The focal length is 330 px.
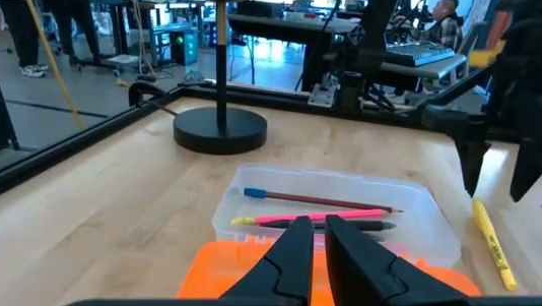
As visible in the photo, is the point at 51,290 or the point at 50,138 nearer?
the point at 51,290

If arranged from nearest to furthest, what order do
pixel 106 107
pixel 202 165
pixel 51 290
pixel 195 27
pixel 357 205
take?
pixel 51 290 → pixel 357 205 → pixel 202 165 → pixel 106 107 → pixel 195 27

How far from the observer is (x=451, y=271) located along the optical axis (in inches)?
9.86

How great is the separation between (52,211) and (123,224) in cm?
7.9

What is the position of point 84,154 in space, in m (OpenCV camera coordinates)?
(-0.263, 0.002, 0.474)

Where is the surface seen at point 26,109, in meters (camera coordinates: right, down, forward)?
(-2.113, -0.375, 2.939)

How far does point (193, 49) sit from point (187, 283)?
4837mm

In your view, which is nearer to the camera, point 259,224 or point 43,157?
point 259,224

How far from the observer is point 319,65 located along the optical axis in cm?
109.6

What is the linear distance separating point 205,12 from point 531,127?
4.772m

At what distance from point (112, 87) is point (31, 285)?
3831mm

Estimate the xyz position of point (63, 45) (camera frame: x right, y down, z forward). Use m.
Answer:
(-2.376, -1.230, 3.906)

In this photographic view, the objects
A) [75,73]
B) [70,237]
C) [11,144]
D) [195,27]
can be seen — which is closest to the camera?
[70,237]

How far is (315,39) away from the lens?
1135 mm

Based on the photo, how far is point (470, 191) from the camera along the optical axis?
0.367 meters

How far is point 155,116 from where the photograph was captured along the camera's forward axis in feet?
2.059

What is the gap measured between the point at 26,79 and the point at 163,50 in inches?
62.55

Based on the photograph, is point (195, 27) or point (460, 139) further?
point (195, 27)

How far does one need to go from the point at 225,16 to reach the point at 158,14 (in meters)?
4.344

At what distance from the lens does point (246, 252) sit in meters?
0.266

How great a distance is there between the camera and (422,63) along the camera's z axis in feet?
3.235

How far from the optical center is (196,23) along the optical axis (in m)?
4.637

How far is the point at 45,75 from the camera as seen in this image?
3.888m
